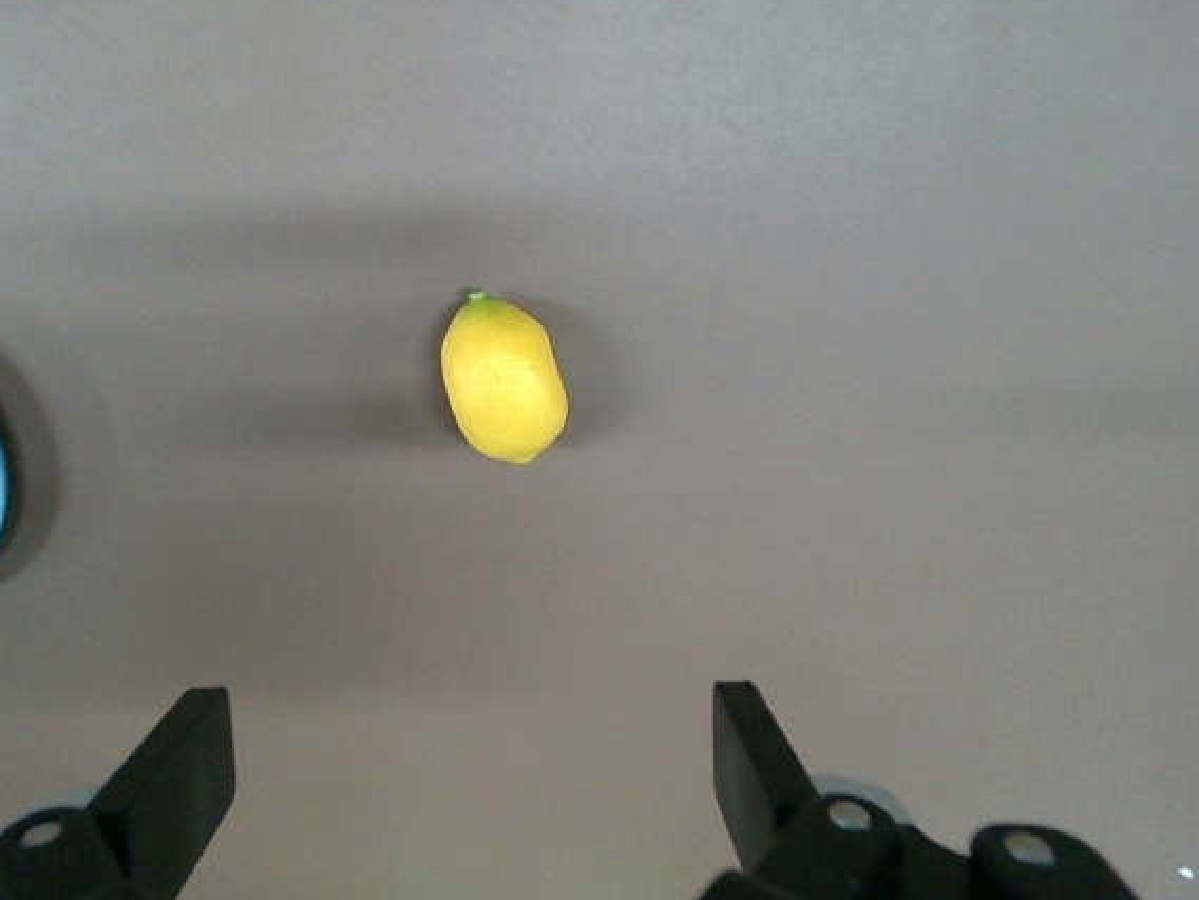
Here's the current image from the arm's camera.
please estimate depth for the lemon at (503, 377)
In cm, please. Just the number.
40.6
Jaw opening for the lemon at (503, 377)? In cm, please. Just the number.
5.6
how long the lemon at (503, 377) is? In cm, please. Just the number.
9.3
